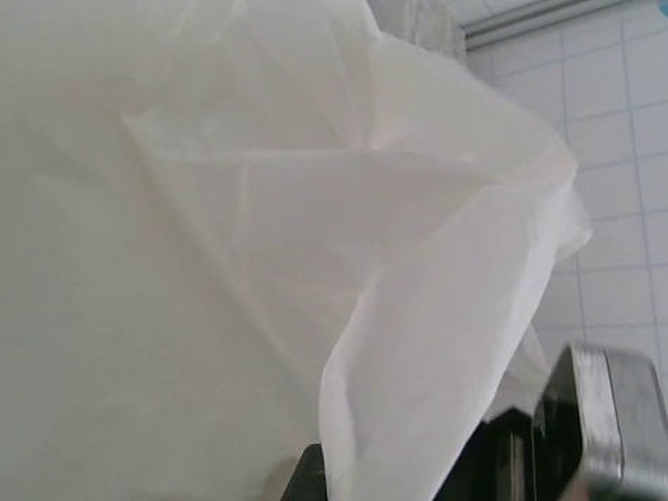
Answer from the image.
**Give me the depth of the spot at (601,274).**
About 74.5 centimetres.

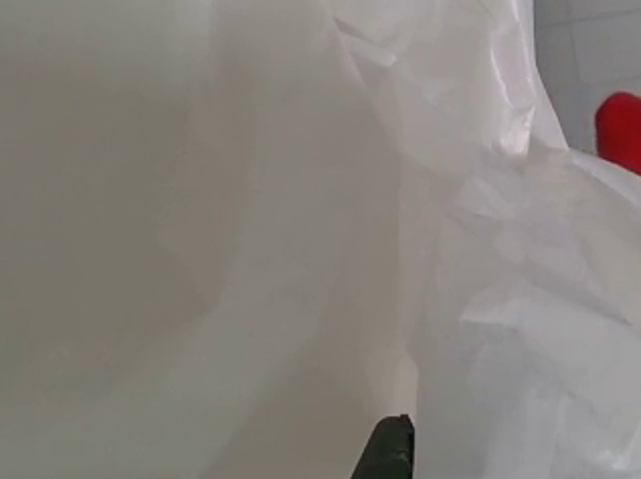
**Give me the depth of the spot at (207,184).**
About 31.7 centimetres.

